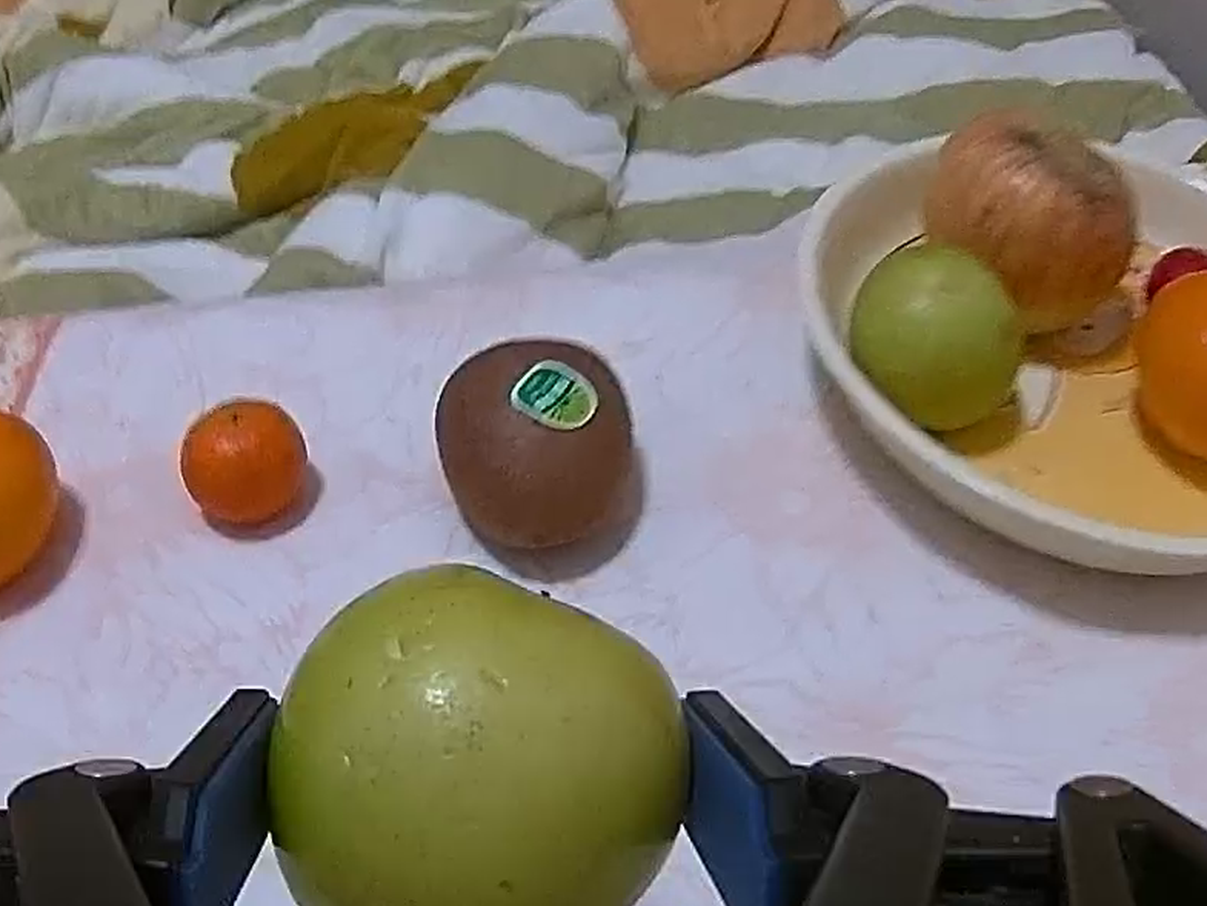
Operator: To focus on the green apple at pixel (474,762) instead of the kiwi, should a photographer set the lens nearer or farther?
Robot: Nearer
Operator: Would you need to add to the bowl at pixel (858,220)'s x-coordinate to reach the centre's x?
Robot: No
